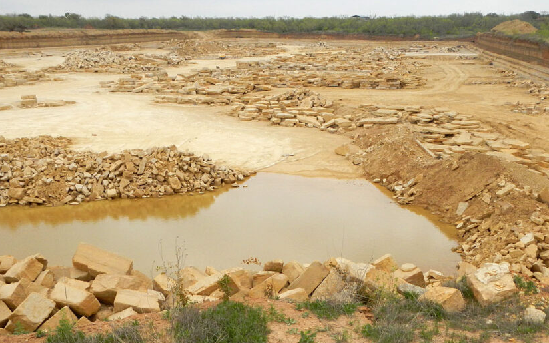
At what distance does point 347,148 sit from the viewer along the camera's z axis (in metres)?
15.5

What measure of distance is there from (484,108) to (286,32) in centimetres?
5811

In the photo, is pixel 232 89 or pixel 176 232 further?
pixel 232 89

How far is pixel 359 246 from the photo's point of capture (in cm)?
918

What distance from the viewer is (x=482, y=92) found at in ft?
81.0

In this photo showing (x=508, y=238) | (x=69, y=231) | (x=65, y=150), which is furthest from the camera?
(x=65, y=150)

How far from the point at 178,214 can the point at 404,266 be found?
5.94 meters

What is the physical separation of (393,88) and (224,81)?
10.3 m

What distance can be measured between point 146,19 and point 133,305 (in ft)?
260

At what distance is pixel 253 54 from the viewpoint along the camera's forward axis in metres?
47.6

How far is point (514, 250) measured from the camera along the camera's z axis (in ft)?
25.6

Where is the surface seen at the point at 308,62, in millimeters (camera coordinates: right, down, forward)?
(2938, -9355, 36788)

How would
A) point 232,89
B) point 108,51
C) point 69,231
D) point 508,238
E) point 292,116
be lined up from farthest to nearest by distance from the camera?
point 108,51 → point 232,89 → point 292,116 → point 69,231 → point 508,238

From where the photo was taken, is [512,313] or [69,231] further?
[69,231]

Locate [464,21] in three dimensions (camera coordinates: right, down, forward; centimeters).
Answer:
(3432, -2707, 7821)

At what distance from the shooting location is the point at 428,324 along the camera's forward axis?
511 cm

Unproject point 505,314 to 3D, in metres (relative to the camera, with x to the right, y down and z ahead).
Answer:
(2.91, 1.80, 5.26)

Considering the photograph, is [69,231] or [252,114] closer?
[69,231]

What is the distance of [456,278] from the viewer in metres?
6.93

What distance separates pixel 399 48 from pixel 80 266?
55.0m

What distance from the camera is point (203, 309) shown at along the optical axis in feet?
17.1

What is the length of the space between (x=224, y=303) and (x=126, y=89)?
22186mm

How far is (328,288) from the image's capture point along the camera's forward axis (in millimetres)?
6048
